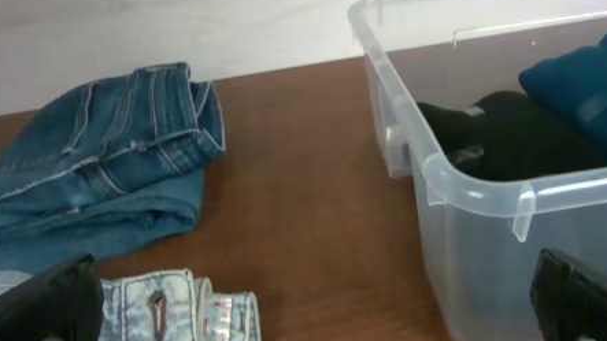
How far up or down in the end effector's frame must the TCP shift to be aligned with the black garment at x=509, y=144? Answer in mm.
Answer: It's 81 mm down in the gripper's frame.
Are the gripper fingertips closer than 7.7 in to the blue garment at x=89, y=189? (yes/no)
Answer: No
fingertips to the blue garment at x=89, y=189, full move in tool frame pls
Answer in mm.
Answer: It's 178 mm left, 128 mm down and 211 mm forward in the gripper's frame.
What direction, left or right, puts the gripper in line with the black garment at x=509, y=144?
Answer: Right, no doubt.
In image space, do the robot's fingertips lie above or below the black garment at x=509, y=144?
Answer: The robot's fingertips appear below the black garment at x=509, y=144 in the shot.
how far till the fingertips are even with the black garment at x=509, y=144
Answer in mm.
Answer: Something like 199 mm.
